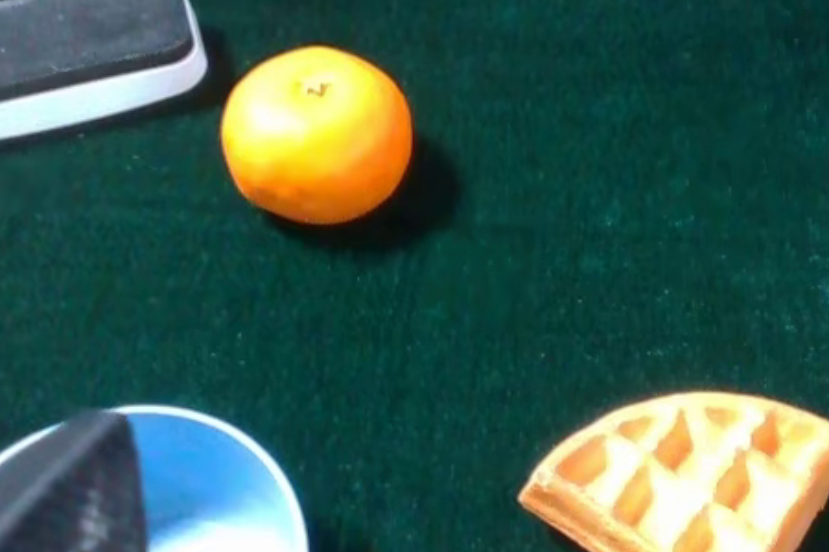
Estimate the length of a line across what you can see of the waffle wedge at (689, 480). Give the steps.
True size ≈ 7.5 cm
Endpoints: (594, 421), (796, 547)
Size in pixels = sqrt((796 - 594)^2 + (547 - 421)^2) = 238 px
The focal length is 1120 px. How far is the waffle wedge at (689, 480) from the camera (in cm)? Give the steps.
Depth = focal length * true size / size in pixels = 1120 * 7.5 / 238 = 35.3 cm
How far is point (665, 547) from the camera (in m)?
0.35
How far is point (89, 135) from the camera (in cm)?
49.5
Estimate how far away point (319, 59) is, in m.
0.45
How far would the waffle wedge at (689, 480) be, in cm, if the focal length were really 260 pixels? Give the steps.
Depth = focal length * true size / size in pixels = 260 * 7.5 / 238 = 8.2 cm
